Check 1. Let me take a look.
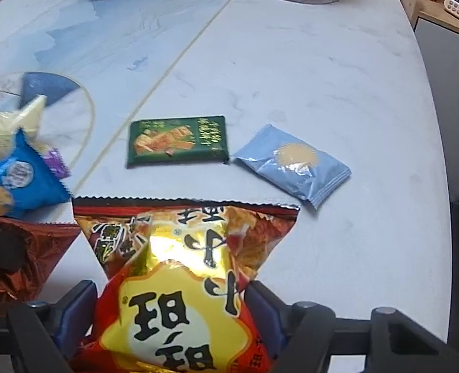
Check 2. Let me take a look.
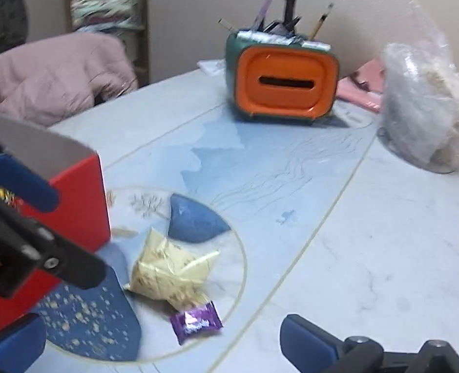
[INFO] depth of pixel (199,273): 30.0 cm
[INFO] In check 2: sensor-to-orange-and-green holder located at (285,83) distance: 61.1 cm
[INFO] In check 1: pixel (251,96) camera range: 36.9 cm
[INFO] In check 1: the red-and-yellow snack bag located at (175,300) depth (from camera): 10.8 cm
